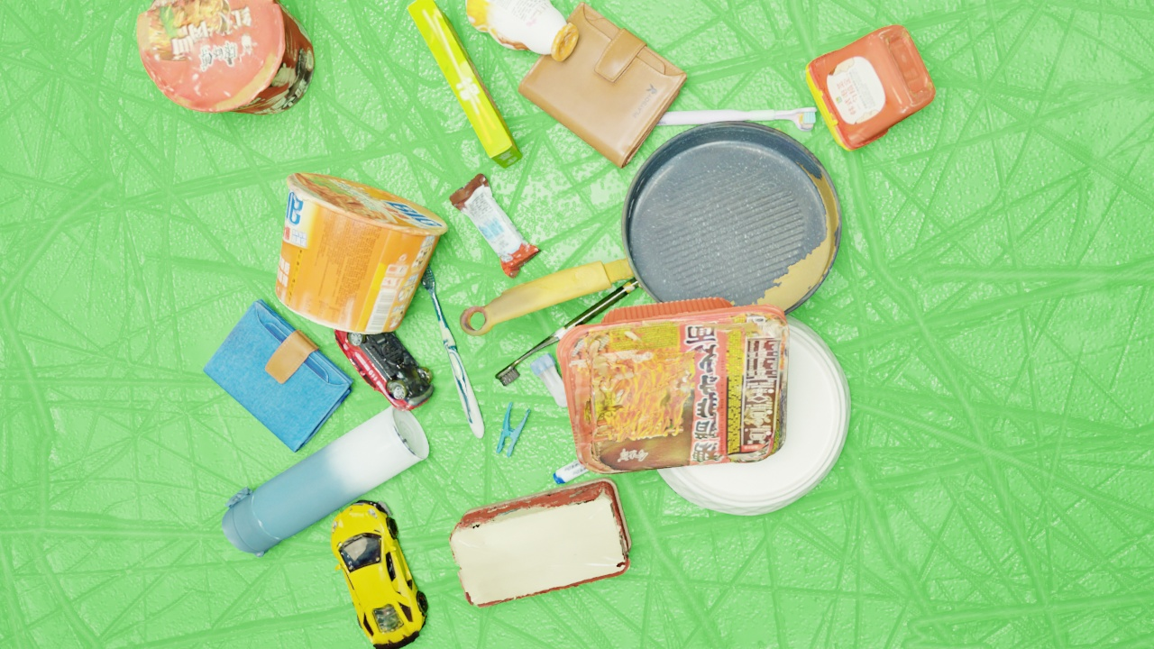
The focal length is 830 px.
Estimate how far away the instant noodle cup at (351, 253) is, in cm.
78.0
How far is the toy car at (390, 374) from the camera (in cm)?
83.1
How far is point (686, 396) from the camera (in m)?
0.670
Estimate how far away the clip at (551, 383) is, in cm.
83.0
